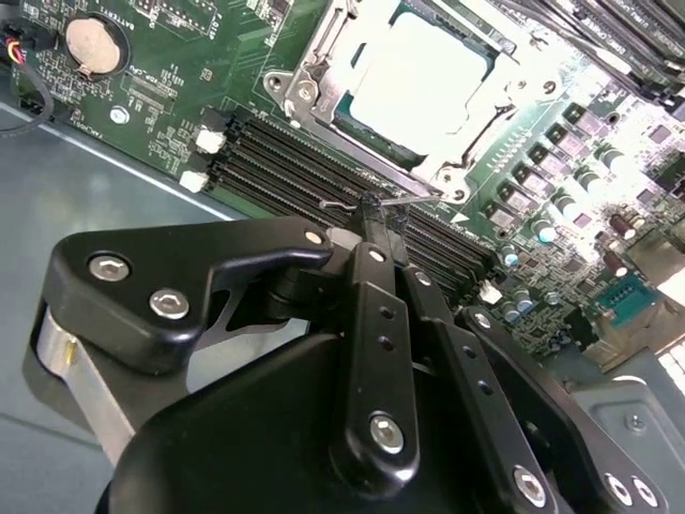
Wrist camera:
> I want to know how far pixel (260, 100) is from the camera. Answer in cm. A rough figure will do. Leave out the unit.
18
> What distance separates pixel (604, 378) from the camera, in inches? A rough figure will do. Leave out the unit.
8
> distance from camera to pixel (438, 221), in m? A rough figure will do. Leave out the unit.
0.20
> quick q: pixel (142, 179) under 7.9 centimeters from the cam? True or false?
false
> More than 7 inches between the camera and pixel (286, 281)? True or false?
false
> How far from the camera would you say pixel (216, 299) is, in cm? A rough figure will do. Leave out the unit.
9
